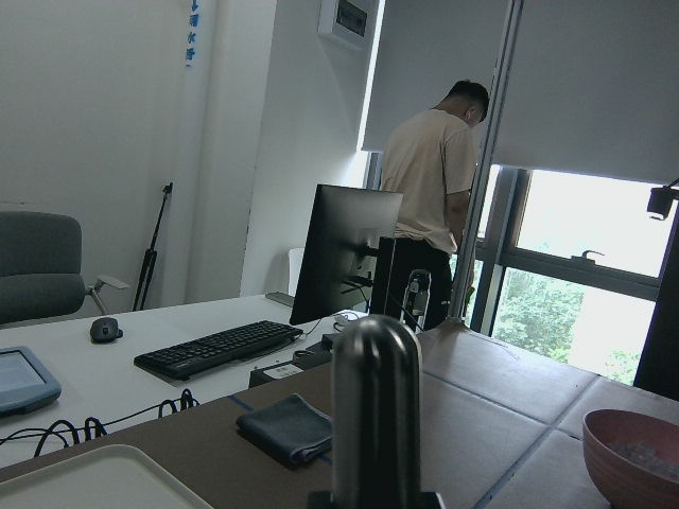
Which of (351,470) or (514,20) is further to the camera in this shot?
(514,20)

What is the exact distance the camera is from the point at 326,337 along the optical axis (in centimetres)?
139.4

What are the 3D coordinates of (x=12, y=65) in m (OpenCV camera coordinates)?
(-1.424, -0.836, 2.129)

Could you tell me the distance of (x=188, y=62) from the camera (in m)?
2.491

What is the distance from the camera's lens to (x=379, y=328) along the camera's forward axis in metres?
0.114

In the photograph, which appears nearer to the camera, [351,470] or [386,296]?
[351,470]

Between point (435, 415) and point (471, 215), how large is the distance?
67.5 centimetres

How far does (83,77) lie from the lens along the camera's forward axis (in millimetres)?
2364

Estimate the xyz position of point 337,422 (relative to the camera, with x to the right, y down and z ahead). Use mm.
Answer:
(0, 38, 114)

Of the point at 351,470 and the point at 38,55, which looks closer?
the point at 351,470

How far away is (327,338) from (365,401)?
4.250 ft

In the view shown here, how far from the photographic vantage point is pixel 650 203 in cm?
66.9

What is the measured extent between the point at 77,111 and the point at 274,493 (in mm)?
2377

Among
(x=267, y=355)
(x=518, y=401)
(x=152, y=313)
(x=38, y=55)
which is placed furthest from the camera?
(x=38, y=55)

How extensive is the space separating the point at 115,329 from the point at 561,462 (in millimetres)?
1033

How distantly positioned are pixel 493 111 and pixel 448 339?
0.611m

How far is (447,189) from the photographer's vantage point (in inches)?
77.95

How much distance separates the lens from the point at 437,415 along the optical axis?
845 mm

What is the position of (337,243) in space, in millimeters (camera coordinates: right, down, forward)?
(-5, -34, 1180)

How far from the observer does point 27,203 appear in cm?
230.8

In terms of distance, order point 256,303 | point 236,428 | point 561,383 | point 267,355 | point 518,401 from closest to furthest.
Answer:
point 236,428, point 518,401, point 561,383, point 267,355, point 256,303

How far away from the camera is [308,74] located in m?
2.533

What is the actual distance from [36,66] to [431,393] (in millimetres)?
2284
